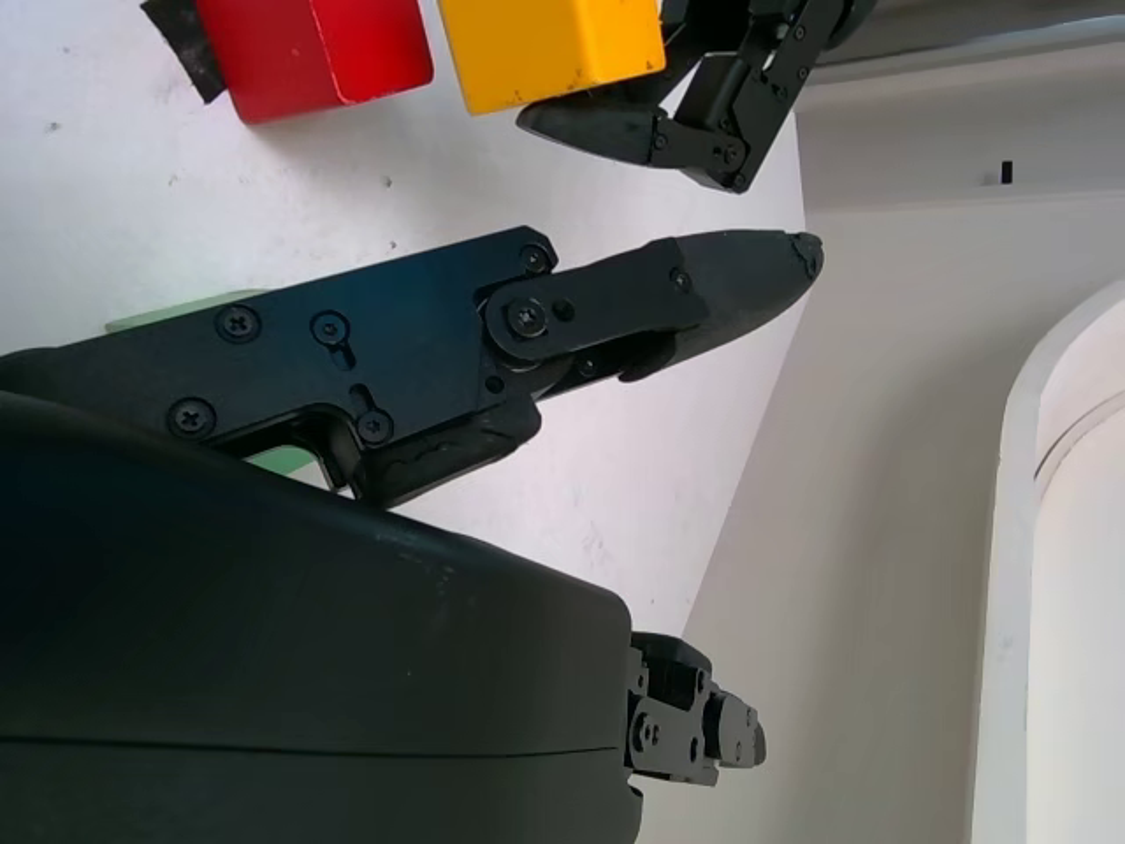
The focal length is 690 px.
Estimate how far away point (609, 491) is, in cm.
51.0
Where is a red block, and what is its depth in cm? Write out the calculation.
Location: (294, 57)
Endpoints: (218, 61), (431, 61)
Apparent span = 431 - 218 = 213 px
Real span ≈ 6.7 cm
Depth = focal length × real span / apparent span = 690 × 6.7 / 213 = 21.7 cm
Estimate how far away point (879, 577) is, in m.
0.969
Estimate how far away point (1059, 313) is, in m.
1.294
